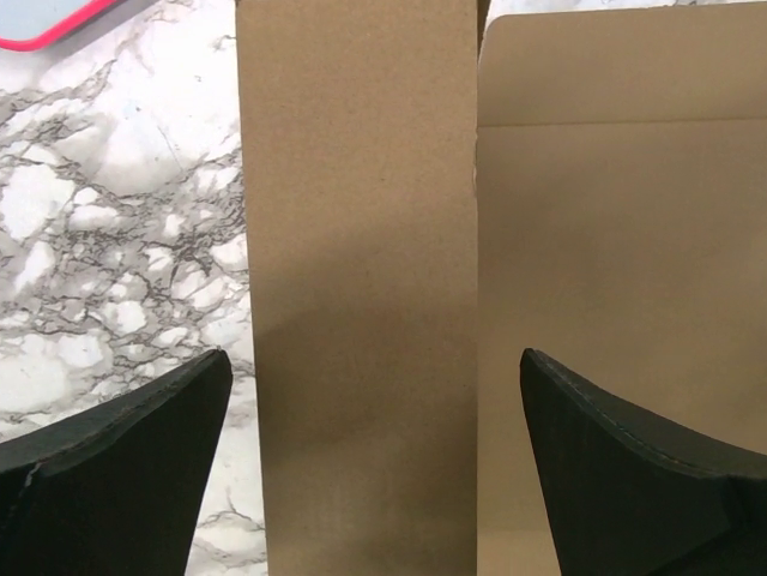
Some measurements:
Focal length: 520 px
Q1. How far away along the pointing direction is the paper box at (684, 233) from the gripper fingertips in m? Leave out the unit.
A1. 0.134

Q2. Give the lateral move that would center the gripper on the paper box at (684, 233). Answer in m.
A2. right: 0.172

